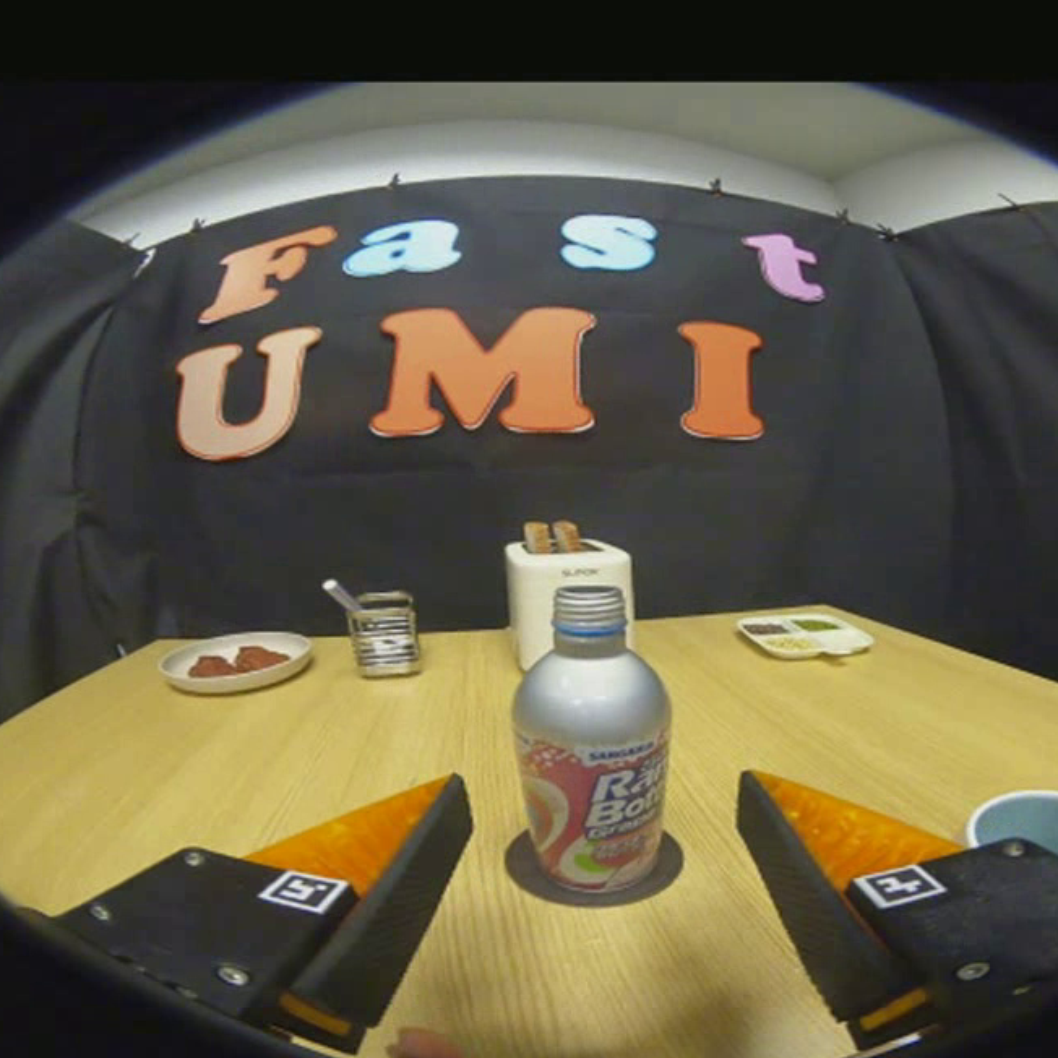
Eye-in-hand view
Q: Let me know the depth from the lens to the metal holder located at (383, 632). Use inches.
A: 20.2 inches.
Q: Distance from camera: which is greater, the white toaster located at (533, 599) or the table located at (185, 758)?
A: The white toaster.
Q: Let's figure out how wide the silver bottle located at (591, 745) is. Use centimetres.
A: 5.8 centimetres.
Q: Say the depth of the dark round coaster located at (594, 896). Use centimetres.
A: 21.4 centimetres.
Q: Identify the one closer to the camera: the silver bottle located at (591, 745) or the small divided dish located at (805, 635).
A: The silver bottle.
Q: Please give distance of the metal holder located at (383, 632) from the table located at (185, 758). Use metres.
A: 0.250 metres.
